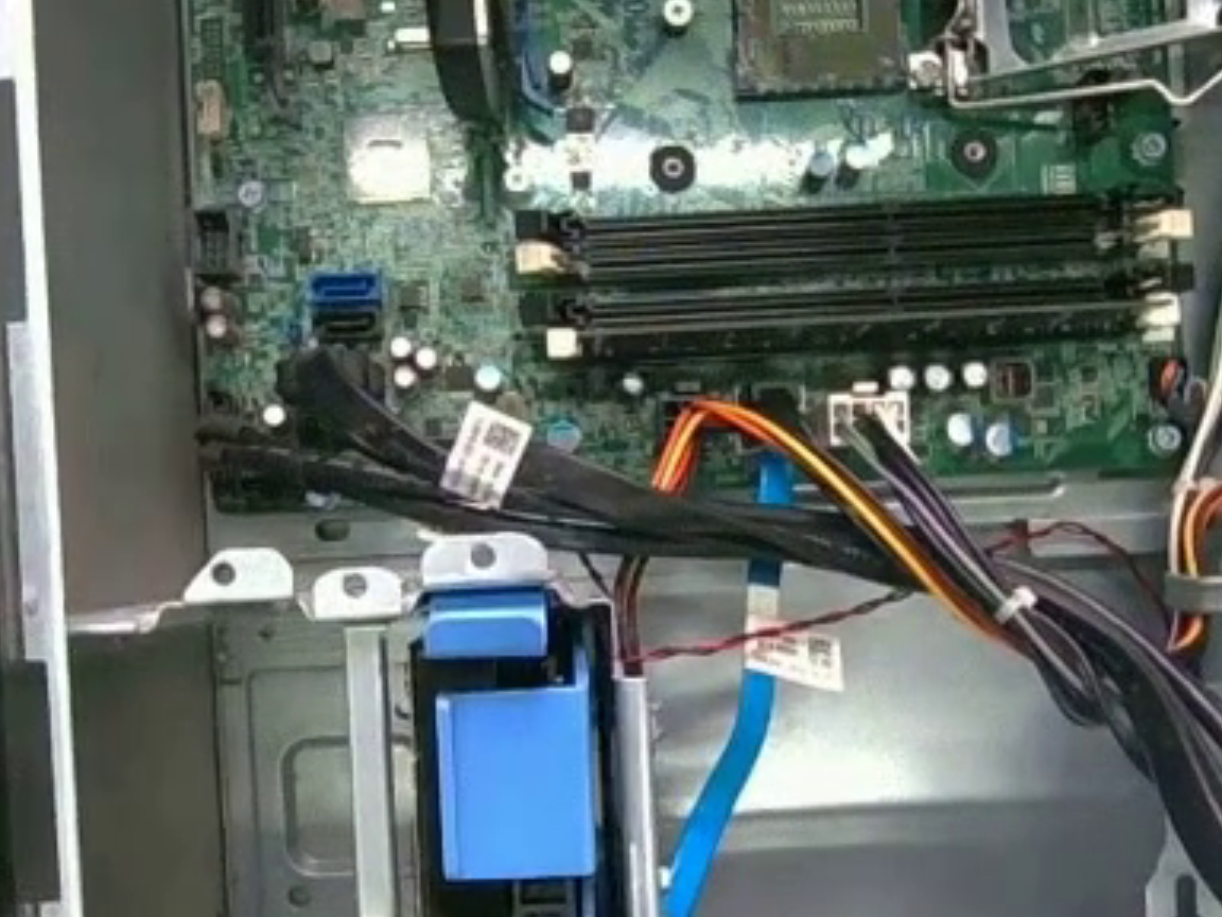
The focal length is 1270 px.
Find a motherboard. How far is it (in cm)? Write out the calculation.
Location: (587, 132)
Endpoints: (192, 132), (1172, 132)
Size in pixels = 1172 - 192 = 980 px
Actual size ~ 24.4 cm
Distance = focal length * actual size / size in pixels = 1270 * 24.4 / 980 = 31.6 cm
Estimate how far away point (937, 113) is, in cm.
31.4
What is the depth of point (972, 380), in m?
0.30
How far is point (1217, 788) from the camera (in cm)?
22.3
